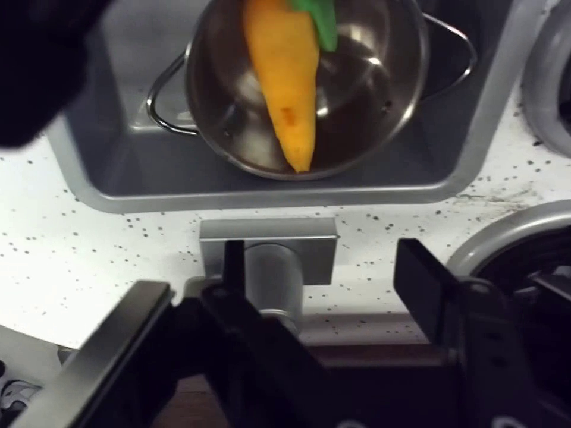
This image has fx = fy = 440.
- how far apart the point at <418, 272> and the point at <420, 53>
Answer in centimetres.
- Around 10.7 cm
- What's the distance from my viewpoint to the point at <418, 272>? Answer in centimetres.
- Around 15.3 cm
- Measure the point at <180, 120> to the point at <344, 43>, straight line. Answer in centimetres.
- Around 10.2 cm
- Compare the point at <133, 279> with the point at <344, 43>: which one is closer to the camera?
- The point at <344, 43>
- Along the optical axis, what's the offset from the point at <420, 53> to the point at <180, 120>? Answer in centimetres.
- Around 4.9 cm
